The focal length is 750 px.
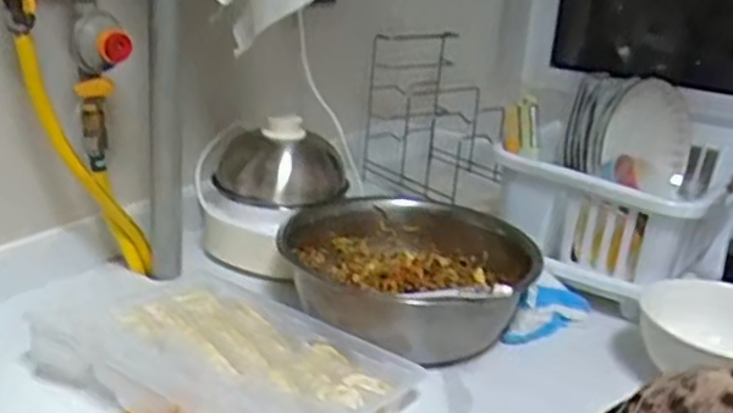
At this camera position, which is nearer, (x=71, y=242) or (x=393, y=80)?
(x=71, y=242)

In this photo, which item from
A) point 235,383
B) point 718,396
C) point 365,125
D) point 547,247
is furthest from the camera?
point 365,125

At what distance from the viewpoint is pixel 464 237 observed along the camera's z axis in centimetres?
89.0

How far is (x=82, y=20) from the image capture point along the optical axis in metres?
0.719

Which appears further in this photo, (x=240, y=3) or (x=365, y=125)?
(x=365, y=125)

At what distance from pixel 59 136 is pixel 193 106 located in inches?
9.70

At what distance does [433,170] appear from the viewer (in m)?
1.356

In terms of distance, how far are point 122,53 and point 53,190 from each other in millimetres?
207

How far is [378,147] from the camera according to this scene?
1235mm

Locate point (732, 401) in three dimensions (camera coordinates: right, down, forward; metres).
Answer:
(0.131, 0.070, 0.271)

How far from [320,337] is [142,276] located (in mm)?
263

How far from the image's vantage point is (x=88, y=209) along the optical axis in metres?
0.848

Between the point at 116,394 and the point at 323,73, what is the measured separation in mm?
818

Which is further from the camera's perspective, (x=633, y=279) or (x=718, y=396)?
(x=633, y=279)

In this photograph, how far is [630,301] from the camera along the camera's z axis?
844 millimetres

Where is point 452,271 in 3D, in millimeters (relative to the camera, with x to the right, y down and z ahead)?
(95, 72, 830)

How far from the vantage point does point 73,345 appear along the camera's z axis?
0.598 m

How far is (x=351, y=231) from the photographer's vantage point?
34.61 inches

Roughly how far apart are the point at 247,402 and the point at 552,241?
0.490 metres

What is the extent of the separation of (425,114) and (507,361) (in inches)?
23.43

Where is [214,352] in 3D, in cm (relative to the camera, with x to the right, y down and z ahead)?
(-13.2, 12.7, 65.4)

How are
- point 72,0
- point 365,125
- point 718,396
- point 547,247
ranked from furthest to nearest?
point 365,125 > point 547,247 > point 72,0 > point 718,396

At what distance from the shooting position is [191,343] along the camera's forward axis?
65.8cm
